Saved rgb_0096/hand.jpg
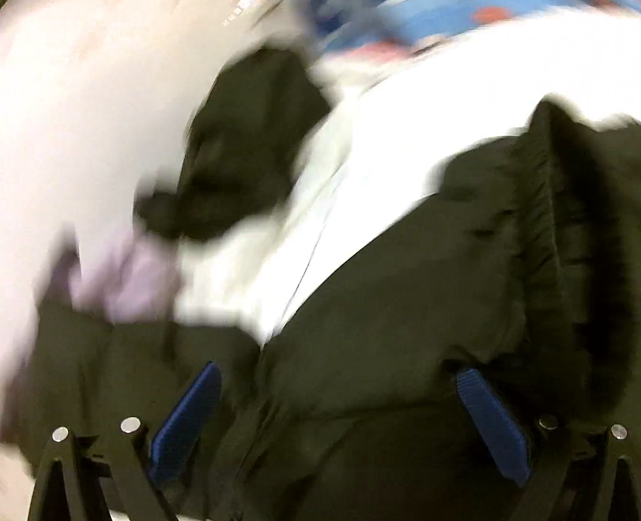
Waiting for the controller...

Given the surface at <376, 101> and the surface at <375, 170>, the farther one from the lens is the surface at <376, 101>.
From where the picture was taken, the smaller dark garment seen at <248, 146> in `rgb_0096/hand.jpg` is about 44.3 cm away.
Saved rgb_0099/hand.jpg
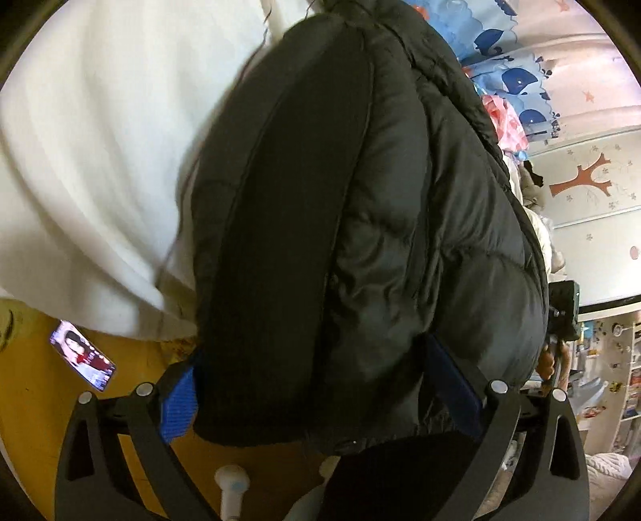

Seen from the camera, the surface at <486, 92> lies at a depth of 75.1 cm.
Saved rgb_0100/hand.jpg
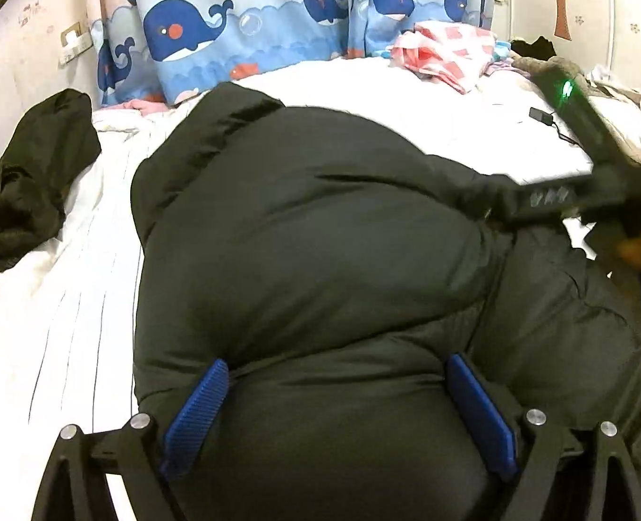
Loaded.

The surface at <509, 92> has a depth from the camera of 61.0 cm.
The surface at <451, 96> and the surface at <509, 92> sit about 24.7 cm from each other.
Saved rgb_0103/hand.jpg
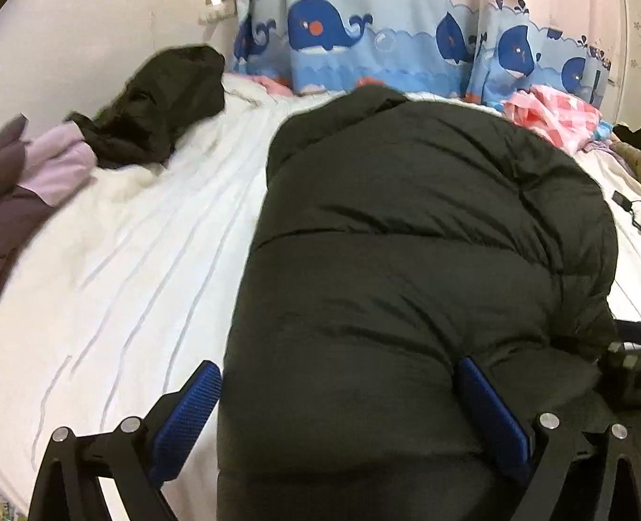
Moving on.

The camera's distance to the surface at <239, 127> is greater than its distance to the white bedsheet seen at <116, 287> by 41.2 cm.
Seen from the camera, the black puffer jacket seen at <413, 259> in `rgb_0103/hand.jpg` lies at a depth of 12.6 cm.
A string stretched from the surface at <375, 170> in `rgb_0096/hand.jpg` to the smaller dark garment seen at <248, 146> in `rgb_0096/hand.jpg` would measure 20.9 cm.
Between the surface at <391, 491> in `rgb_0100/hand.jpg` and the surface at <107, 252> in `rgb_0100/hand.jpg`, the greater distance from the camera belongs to the surface at <107, 252> in `rgb_0100/hand.jpg`.
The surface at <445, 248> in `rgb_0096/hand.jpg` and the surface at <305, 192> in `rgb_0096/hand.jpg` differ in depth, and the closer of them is the surface at <445, 248> in `rgb_0096/hand.jpg`.
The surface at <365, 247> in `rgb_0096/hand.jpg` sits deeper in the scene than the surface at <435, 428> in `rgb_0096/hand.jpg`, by 11.6 cm.
